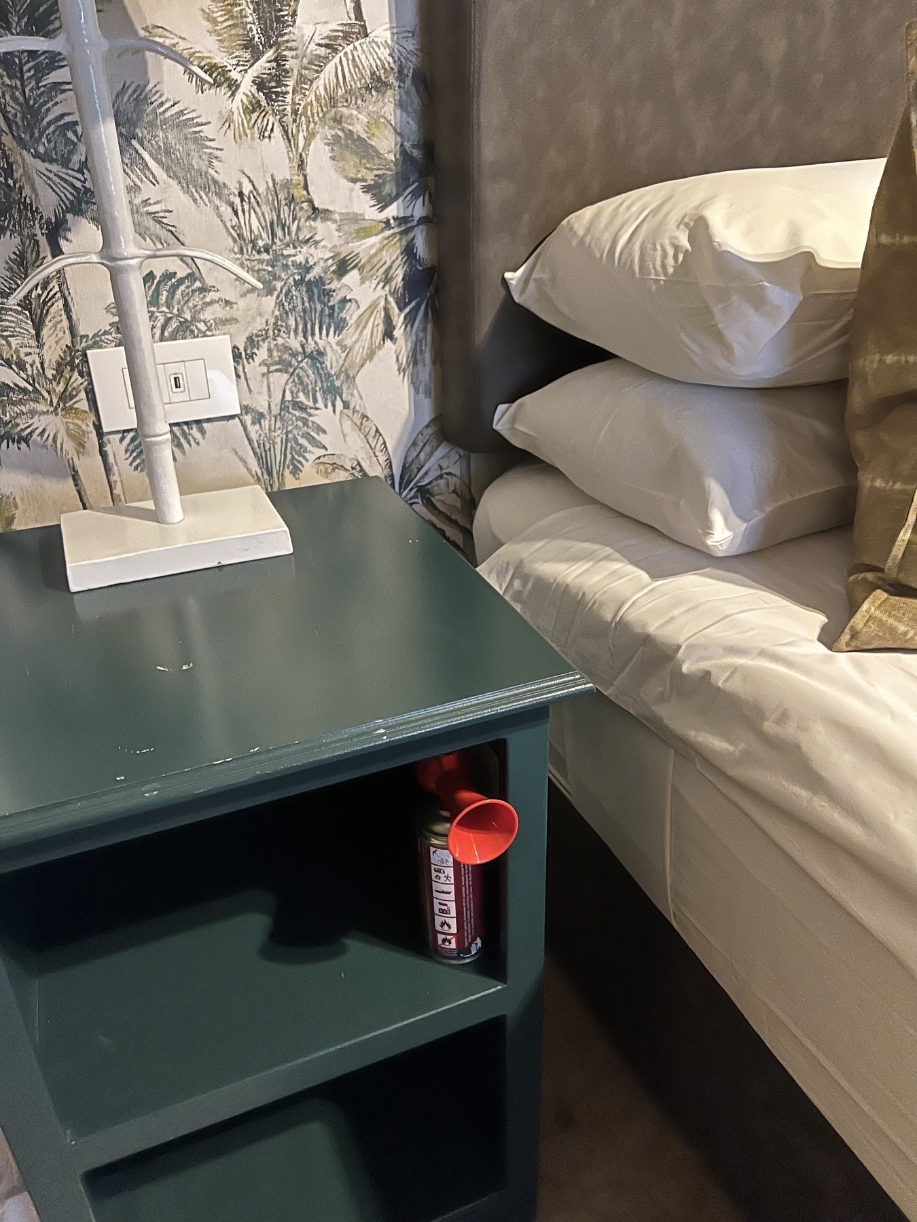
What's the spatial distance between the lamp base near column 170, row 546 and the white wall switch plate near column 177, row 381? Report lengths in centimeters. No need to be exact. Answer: approx. 22 cm
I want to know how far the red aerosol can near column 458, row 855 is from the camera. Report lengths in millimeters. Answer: approx. 977 mm
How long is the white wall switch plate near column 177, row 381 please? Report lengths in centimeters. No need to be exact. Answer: approx. 14 cm
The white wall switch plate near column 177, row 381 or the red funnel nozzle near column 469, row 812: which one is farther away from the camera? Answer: the white wall switch plate
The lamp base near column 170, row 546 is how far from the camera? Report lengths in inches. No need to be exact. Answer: approx. 45 in
